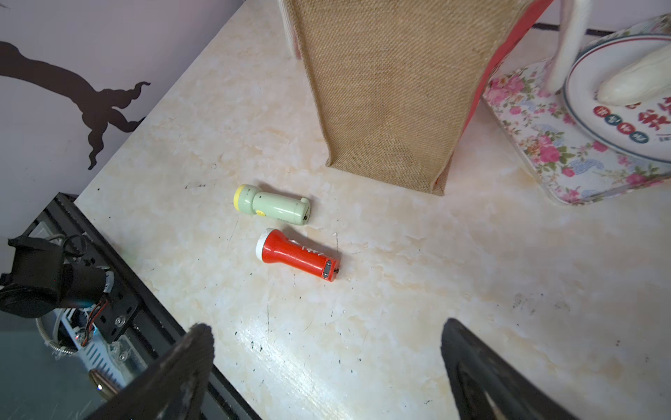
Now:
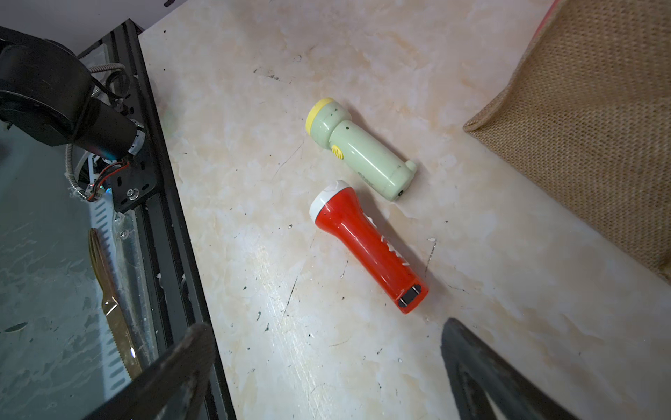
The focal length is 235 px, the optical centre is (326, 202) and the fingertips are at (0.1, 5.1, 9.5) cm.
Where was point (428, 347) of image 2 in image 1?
[355, 293]
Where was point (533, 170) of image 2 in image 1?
[364, 172]
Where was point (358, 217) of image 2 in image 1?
[285, 243]
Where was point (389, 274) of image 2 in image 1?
[314, 264]
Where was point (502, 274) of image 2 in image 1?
[373, 232]
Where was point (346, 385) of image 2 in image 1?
[322, 346]
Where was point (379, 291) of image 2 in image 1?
[318, 280]
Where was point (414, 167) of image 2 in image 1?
[306, 200]
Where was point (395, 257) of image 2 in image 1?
[313, 253]
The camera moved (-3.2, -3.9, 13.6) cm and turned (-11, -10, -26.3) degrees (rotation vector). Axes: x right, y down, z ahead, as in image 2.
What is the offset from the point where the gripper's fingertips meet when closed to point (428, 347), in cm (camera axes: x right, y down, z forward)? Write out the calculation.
Match in image 1: (355, 293)
Lens distortion: small
Corrected for the turn = (355, 293) rotated by (11, 10, 26.3) degrees = (361, 259)
Disparity in y = 259 − 347 = -88 px
Pixels from centre = 259 − 202 = 57 px
Depth = (focal length × move down − pixels from centre × move ahead) / disparity = (235 × (-3.9) − 57 × 13.6) / (-88) = (-916.5 − 775.2) / (-88) = -1691.7 / (-88) = 19.2 cm
Right of the camera ≈ 8.4 cm
Down from the camera ≈ 11.1 cm
From the fingertips = (right, down, depth) − fingertips = (8.4, 11.1, 19.2) − (0.1, 5.1, 9.5) = (8.3, 6.0, 9.7) cm
Is that point where the fingertips would close? no
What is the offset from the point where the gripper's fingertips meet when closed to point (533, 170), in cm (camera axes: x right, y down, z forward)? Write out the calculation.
Match in image 1: (364, 172)
Lens distortion: small
Corrected for the turn = (364, 172) rotated by (11, 10, 26.3) degrees = (430, 155)
Disparity in x = 430 − 533 = -103 px
Pixels from centre = 430 − 326 = 104 px
Depth = (focal length × move right − pixels from centre × move ahead) / disparity = (235 × (-3.2) − 104 × 13.6) / (-103) = (-752 − 1414.4) / (-103) = -2166.4 / (-103) = 21.0 cm
Right of the camera ≈ 18.6 cm
Down from the camera ≈ -2.6 cm
From the fingertips = (right, down, depth) − fingertips = (18.6, -2.6, 21.0) − (0.1, 5.1, 9.5) = (18.5, -7.7, 11.5) cm
Is that point where the fingertips would close? no
